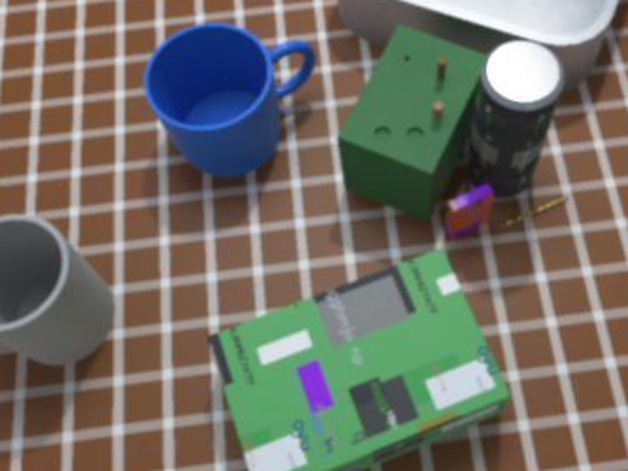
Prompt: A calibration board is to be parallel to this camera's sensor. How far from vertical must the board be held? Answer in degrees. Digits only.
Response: 66

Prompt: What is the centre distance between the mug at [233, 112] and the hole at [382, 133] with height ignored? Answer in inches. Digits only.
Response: 5

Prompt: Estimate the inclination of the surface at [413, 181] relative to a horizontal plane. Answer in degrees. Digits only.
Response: 90

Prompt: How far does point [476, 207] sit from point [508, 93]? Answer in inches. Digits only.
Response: 4

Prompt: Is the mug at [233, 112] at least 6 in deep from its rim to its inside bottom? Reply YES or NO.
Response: NO

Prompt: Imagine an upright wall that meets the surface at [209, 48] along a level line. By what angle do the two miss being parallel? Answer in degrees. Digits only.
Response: 2

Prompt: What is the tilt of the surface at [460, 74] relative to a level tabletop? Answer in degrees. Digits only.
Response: 0

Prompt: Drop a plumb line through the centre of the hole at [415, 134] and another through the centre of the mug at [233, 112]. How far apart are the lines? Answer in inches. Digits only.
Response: 6

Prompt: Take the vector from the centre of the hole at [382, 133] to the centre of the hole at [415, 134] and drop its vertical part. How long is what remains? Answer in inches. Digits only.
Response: 1

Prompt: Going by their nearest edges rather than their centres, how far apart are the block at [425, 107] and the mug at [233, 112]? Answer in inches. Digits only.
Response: 2

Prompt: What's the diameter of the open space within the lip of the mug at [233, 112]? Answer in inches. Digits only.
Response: 3

